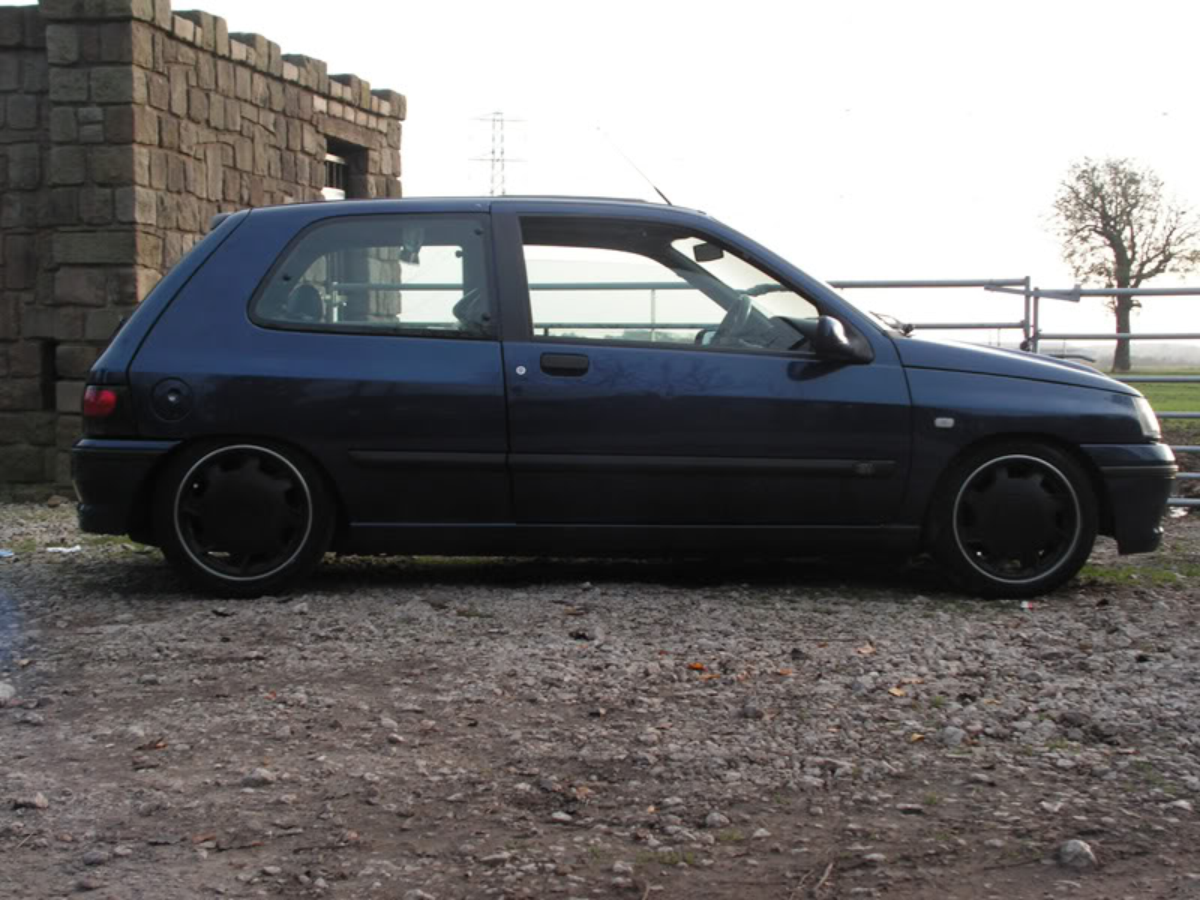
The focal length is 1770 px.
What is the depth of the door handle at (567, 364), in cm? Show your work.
Opposite edges: (539, 364), (589, 365)
True size: about 15.6 cm
Size in the image = sqrt((589 - 539)^2 + (365 - 364)^2) = 50 px
Depth = focal length * true size / size in the image = 1770 * 15.6 / 50 = 552.2 cm
